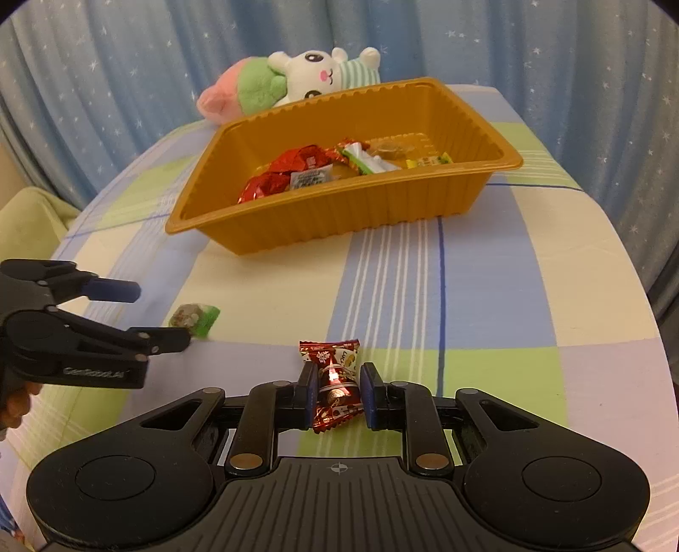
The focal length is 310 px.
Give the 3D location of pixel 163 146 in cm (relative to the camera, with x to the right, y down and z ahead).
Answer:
(-40.9, -34.5, 60.7)

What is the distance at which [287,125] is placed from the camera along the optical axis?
34.1 cm

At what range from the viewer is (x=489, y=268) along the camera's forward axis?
21.1 cm

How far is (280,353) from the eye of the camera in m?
0.203

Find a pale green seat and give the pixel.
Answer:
[30, 225]

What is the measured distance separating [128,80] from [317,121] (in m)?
0.779

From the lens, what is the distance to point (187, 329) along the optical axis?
0.696 ft

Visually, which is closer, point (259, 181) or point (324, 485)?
point (324, 485)

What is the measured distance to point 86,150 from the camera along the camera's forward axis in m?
0.842

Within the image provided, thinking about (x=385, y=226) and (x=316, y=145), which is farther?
(x=316, y=145)

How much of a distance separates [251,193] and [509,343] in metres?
0.245

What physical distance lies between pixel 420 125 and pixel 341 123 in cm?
9.6

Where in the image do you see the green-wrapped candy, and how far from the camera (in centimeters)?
[195, 319], 22.2 centimeters

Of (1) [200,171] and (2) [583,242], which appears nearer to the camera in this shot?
(2) [583,242]

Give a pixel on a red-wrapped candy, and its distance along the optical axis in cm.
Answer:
(333,382), 14.3 cm

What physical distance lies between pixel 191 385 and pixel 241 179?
23.8cm

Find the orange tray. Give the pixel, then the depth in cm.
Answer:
[340,212], 23.6 cm

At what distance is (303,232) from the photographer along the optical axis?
0.254 metres

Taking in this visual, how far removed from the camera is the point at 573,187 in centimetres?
24.9

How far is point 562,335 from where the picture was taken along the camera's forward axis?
0.164 meters

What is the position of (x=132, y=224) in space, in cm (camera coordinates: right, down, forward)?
(-29.3, -9.8, 37.8)
